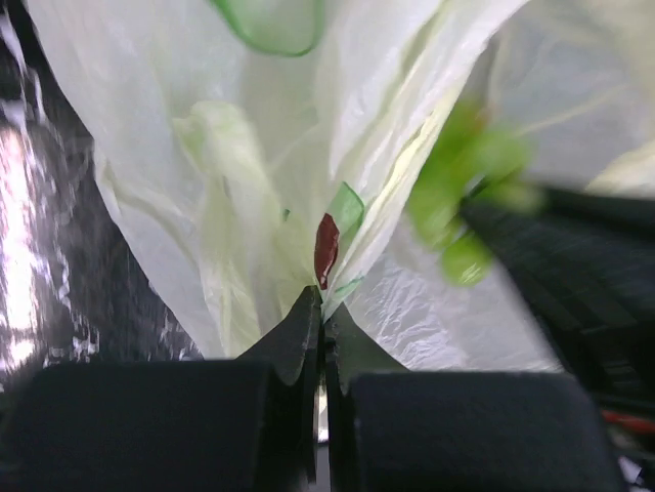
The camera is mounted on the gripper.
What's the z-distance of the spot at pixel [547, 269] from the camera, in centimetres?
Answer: Maybe 12.8 cm.
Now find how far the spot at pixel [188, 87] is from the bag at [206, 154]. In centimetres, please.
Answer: Roughly 3.6 cm in a straight line.
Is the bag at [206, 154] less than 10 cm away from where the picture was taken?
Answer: No
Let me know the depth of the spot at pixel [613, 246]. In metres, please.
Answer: The camera is 0.107 m from the spot at pixel [613, 246].
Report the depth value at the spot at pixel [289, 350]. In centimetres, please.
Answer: That's 9.0 cm.
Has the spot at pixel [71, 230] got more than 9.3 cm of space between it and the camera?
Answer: Yes
